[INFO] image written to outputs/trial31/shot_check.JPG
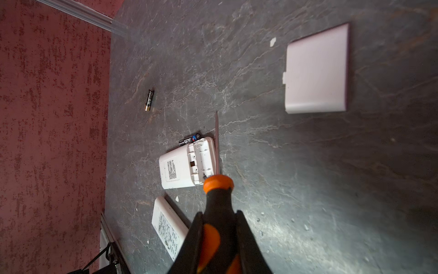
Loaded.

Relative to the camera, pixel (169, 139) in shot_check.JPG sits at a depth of 27.4 cm.
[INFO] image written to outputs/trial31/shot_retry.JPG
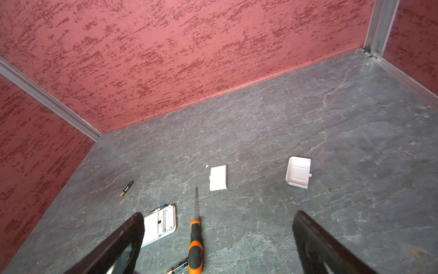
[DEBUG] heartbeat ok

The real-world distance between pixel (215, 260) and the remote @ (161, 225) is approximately 13.7 cm.
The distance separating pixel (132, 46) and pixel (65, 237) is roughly 57.5 cm.
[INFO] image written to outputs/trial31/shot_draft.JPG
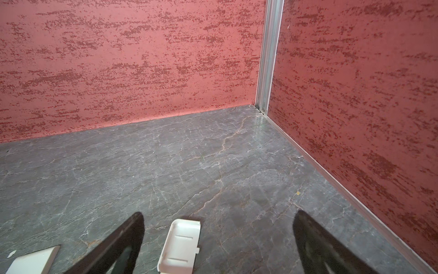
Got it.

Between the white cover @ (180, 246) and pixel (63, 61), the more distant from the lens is pixel (63, 61).
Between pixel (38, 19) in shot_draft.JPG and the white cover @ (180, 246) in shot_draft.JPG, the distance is 47.5 cm.
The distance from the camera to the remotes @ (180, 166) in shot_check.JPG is 21.6 cm.
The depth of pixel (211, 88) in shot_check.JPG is 20.1 cm.
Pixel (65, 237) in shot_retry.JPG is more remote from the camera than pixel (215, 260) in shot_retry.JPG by 17.9 cm.
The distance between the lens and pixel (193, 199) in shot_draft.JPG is 23.9 cm.
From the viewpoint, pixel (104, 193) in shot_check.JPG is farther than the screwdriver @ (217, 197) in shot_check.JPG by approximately 57.4 cm.
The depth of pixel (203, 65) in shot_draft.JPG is 43.1 cm.
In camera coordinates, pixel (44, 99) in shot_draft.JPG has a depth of 37.7 cm.
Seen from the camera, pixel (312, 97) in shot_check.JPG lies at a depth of 11.6 cm.
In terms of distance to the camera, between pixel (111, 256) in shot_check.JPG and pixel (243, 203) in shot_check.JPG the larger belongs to pixel (111, 256) in shot_check.JPG.
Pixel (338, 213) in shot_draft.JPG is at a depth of 21.3 cm.
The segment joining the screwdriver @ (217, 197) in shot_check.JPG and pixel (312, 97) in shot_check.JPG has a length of 9.8 cm.
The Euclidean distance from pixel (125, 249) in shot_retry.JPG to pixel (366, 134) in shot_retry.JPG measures 39.9 cm.
